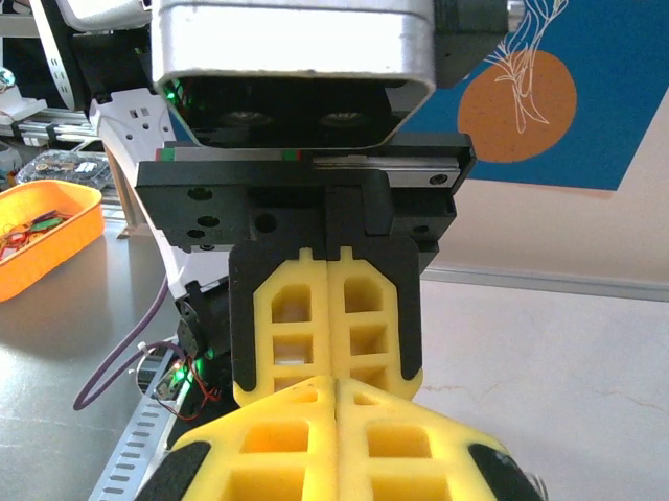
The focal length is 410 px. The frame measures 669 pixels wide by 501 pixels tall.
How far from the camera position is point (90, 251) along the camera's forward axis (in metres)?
0.654

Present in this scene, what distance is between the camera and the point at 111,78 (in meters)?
0.365

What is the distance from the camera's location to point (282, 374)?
10.4cm

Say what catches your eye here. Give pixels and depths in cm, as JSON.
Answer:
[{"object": "orange tray", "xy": [42, 223], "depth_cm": 68.1}]

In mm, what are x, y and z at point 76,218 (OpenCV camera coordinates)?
(-388, -48, 618)

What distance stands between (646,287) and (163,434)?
77.1cm

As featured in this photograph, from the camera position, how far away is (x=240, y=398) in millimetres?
103

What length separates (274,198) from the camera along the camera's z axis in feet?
0.382

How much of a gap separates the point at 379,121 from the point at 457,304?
55.6 cm

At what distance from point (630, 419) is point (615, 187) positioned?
1.164 ft

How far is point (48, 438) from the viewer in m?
0.409

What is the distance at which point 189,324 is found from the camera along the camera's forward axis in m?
0.375

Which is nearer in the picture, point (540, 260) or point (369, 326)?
point (369, 326)

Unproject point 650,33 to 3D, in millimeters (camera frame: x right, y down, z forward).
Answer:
(398, -272, 511)

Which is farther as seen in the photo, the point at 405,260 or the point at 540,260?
the point at 540,260

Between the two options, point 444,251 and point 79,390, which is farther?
point 444,251

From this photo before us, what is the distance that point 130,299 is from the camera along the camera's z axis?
1.879ft

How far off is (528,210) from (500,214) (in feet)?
0.146
